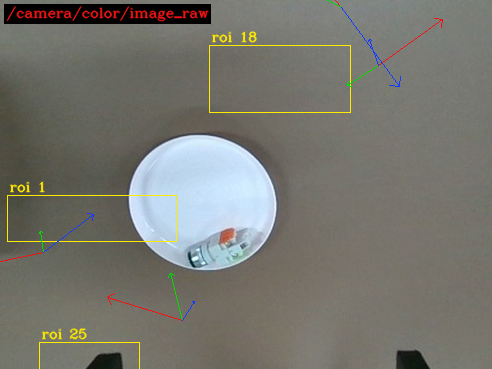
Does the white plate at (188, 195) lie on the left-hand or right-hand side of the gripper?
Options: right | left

left

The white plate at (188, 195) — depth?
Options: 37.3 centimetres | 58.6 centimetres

58.6 centimetres

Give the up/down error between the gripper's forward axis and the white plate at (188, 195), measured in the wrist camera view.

Up: 0.5 centimetres

